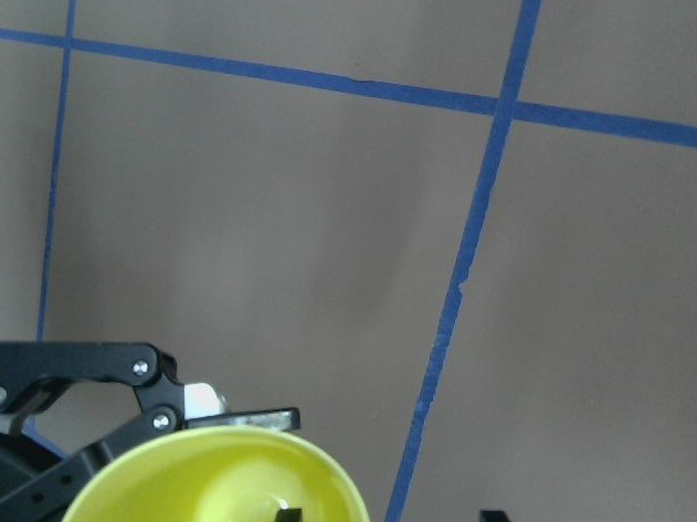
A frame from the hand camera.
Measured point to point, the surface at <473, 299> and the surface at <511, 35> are 14.8 centimetres apart.
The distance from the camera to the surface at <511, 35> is 27.6 centimetres.
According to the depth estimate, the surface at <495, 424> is 29.9 centimetres from the camera.
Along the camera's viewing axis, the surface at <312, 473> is 17.3 centimetres out.
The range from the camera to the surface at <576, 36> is 26.1 centimetres.
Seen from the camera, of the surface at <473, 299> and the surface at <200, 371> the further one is the surface at <200, 371>.
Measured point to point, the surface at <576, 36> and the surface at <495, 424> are 21.7 centimetres apart.
